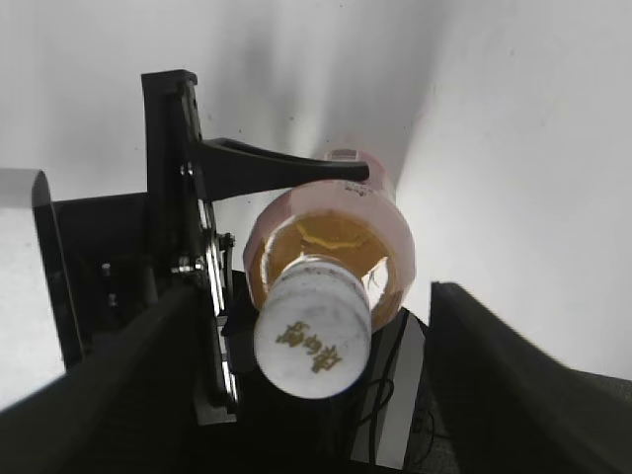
- Give me the range from the camera to the cap at x=313, y=339. (Unit: centimetres) Return JSON.
- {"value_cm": 12.2}
- Vertical offset of the cap at x=313, y=339 w.r.t. gripper axis, tool frame. (Unit: centimetres) Return JSON. Count up as positive.
- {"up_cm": -0.5}
